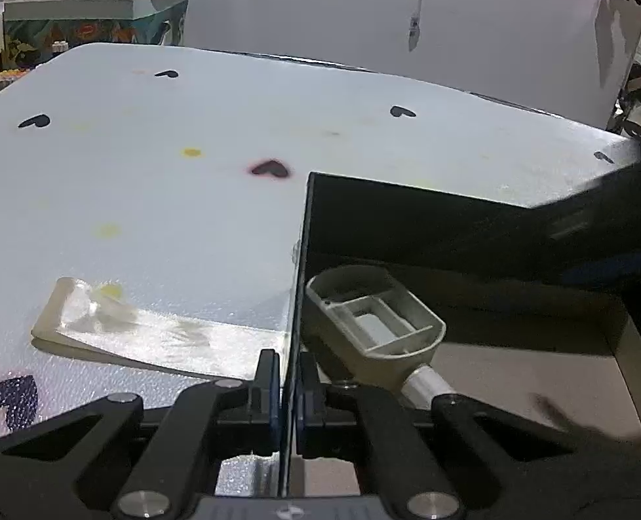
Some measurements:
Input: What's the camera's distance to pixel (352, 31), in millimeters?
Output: 1039 millimeters
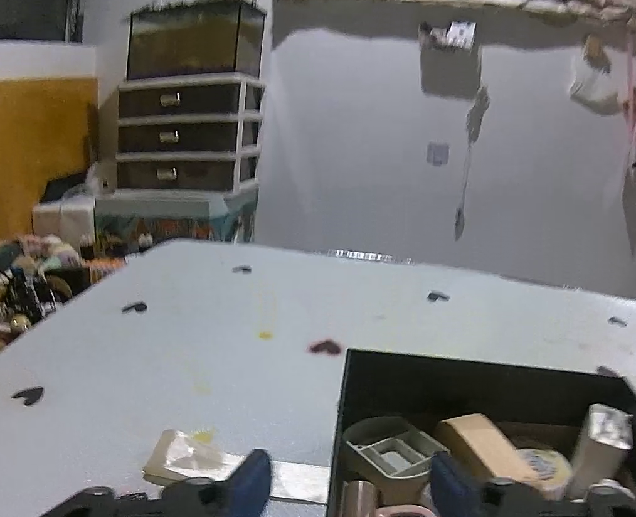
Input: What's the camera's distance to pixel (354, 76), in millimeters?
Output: 1129 millimeters
